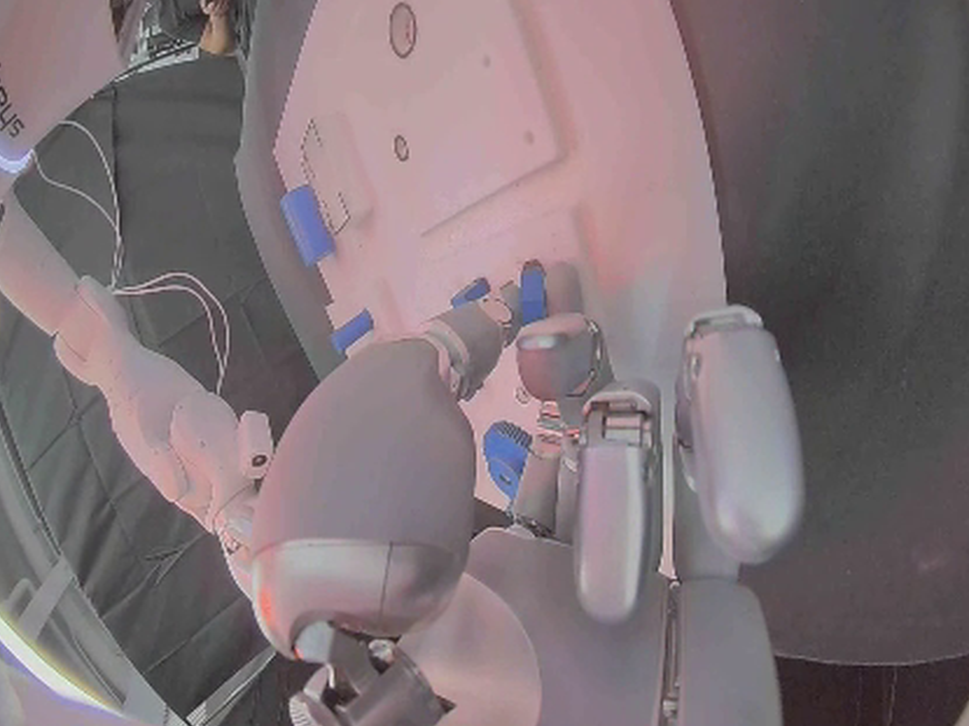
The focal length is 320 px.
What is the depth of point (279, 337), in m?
0.98
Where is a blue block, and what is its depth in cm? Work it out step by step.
Location: (309, 232)
Edge pixels: (293, 189), (321, 258)
Apparent span = √((321 - 293)² + (258 - 189)²) = 74 px
True span ≈ 6.3 cm
Distance = focal length × true span / apparent span = 320 × 6.3 / 74 = 27.2 cm
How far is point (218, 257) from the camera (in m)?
0.81
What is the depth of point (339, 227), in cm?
21.9
